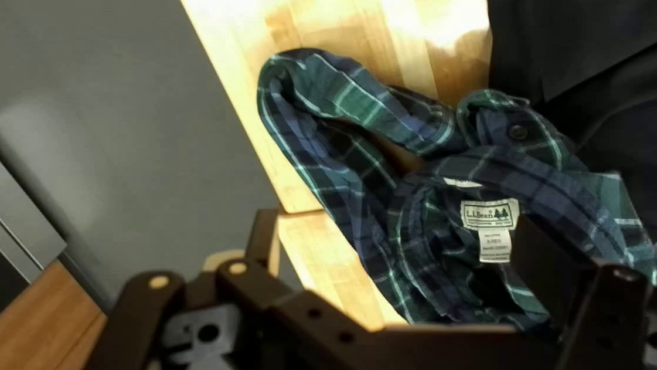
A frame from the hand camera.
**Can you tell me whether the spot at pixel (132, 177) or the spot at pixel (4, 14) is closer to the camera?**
The closer one is the spot at pixel (4, 14).

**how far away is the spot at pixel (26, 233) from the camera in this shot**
That's 7 feet.

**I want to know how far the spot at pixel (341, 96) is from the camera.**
That's 1 foot.

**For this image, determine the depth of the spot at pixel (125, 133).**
I'd estimate 6 feet.

